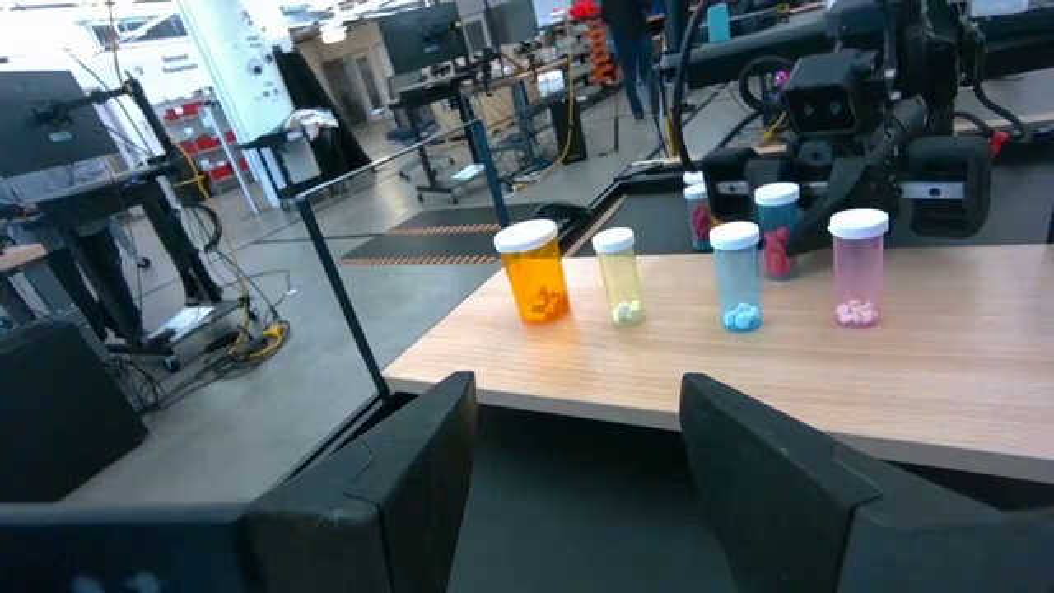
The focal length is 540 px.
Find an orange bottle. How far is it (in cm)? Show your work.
Pixel: (524, 241)
Endpoints: (523, 223), (540, 322)
Apparent span = √((540 - 523)² + (322 - 223)²) = 100 px
Real span ≈ 7.2 cm
Depth = focal length × real span / apparent span = 540 × 7.2 / 100 = 38.9 cm
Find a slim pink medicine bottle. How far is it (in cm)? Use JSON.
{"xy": [858, 228], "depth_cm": 26.9}
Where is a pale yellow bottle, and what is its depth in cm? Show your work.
Pixel: (613, 241)
Endpoints: (610, 229), (635, 323)
Apparent span = √((635 - 610)² + (323 - 229)²) = 97 px
Real span ≈ 6.4 cm
Depth = focal length × real span / apparent span = 540 × 6.4 / 97 = 35.6 cm
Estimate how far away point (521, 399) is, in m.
0.317
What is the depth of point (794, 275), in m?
0.356
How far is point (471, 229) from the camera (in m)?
2.929
